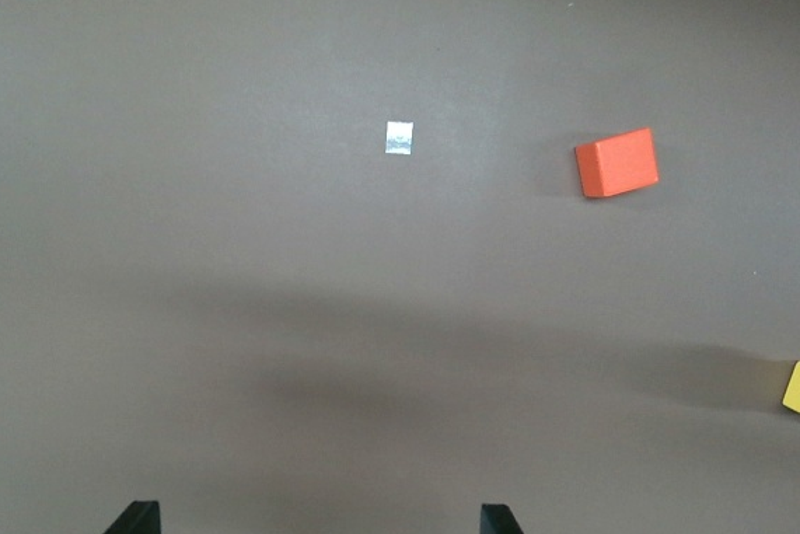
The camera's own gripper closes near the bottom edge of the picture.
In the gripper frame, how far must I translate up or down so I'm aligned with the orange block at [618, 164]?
up by 0.161 meters

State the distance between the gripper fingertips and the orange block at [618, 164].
around 0.429 meters

